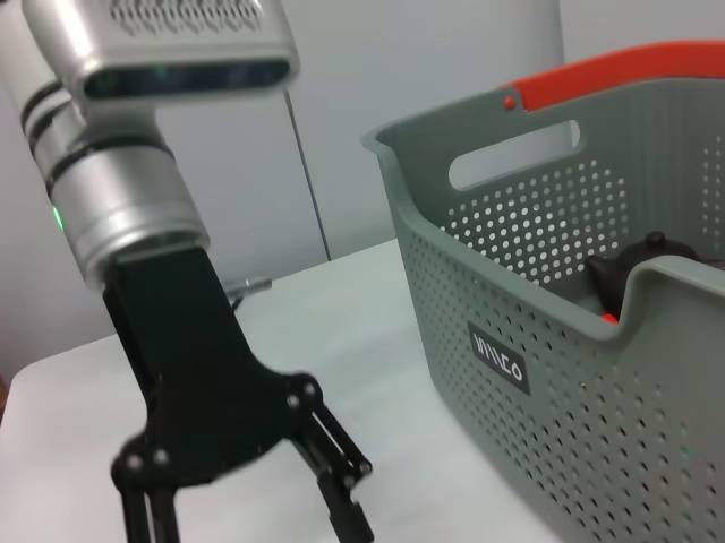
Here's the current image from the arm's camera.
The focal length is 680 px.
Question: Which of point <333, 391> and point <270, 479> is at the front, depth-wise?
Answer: point <270, 479>

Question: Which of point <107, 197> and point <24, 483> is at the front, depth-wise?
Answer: point <107, 197>

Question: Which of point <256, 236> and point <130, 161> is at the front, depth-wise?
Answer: point <130, 161>

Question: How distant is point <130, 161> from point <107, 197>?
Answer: about 21 mm

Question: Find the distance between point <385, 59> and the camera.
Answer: about 772 mm

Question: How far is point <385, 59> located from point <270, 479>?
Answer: about 499 mm

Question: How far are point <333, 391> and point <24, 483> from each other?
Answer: about 238 mm

